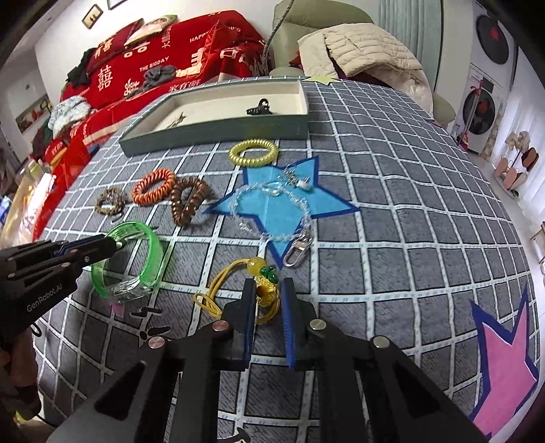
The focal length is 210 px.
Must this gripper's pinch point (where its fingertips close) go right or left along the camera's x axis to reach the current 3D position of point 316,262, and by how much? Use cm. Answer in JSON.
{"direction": "right", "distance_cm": 3.5}

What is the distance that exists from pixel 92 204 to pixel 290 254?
0.279 meters

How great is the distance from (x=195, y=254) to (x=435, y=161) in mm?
329

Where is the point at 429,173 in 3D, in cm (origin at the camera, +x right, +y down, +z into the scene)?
(20.9, -7.5, 20.1)

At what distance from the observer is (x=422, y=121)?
301 millimetres

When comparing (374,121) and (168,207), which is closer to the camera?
(168,207)

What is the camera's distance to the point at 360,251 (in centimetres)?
15.0

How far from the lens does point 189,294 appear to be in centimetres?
14.0

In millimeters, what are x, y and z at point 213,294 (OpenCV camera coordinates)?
(-37, 43, 138)

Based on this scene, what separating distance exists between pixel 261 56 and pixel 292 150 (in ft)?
4.440

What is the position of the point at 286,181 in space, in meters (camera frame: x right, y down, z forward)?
(0.019, -0.051, 0.201)

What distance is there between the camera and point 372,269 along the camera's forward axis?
14.0cm

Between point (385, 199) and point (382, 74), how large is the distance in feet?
2.467

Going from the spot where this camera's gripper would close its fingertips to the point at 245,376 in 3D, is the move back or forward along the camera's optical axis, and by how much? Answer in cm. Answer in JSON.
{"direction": "back", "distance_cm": 2.2}

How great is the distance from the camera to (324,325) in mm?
74

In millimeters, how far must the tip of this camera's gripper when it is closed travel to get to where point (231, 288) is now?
29

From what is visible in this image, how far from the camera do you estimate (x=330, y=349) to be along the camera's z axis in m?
0.061

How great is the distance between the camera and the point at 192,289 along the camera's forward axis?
5.60 inches

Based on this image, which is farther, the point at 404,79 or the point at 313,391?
the point at 404,79

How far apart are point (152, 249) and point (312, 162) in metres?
0.181

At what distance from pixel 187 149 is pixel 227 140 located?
0.057 meters

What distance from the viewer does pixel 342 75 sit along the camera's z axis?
0.565 metres

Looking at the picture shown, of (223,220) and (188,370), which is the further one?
(223,220)

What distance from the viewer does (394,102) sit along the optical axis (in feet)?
1.184

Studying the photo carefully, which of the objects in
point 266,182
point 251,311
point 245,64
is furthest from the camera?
point 245,64

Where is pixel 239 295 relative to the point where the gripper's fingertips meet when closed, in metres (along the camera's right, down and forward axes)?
(-0.020, 0.007, 0.009)

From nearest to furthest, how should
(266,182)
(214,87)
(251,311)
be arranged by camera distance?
1. (251,311)
2. (266,182)
3. (214,87)
